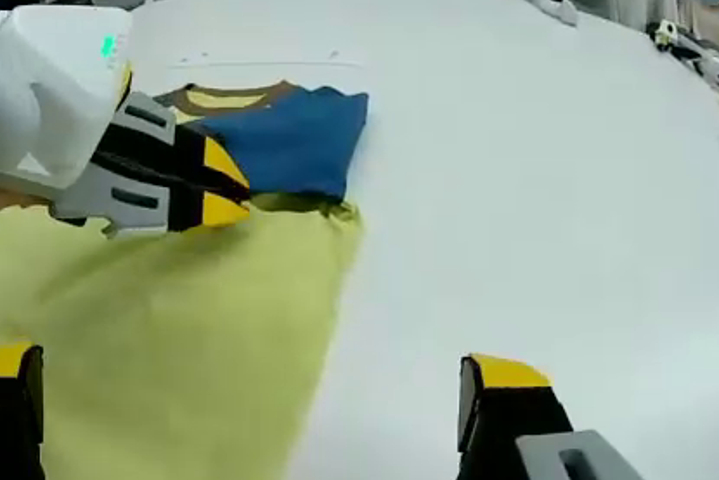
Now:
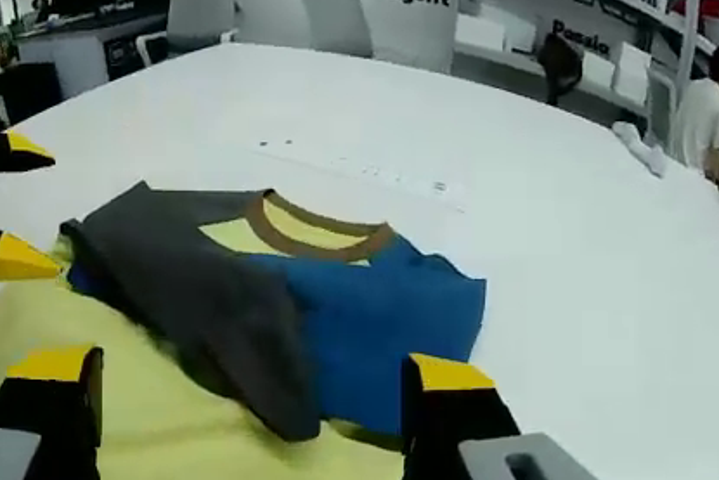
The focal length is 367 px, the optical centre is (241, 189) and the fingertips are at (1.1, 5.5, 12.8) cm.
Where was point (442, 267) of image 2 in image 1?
[328, 94]
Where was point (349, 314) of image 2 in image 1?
[257, 136]
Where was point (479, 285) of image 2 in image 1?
[360, 98]
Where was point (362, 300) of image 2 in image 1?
[267, 127]
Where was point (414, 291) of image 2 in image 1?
[308, 114]
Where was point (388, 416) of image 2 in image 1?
[295, 183]
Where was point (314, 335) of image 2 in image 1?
[234, 153]
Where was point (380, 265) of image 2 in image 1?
[279, 106]
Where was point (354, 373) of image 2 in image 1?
[265, 166]
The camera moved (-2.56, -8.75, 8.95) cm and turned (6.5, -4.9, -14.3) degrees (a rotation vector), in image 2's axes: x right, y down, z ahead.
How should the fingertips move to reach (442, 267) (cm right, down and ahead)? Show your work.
Match in image 1: (328, 94)
Lens distortion: too large to triangulate
Depth by eye ≈ 25.0 cm
Right of the camera ≈ 15.6 cm
Down from the camera ≈ 6.1 cm
Offset = (right, down, depth) - fingertips = (15.6, 6.1, 25.0) - (1.1, 5.5, 12.8) = (14.5, 0.6, 12.2) cm
Between the fingers? no
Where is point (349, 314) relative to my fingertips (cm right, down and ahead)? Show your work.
Match in image 1: (257, 136)
Lens distortion: too large to triangulate
Depth by eye ≈ 23.1 cm
Right of the camera ≈ 7.3 cm
Down from the camera ≈ 8.5 cm
Offset = (right, down, depth) - fingertips = (7.3, 8.5, 23.1) - (1.1, 5.5, 12.8) = (6.2, 3.0, 10.3) cm
Between the fingers? no
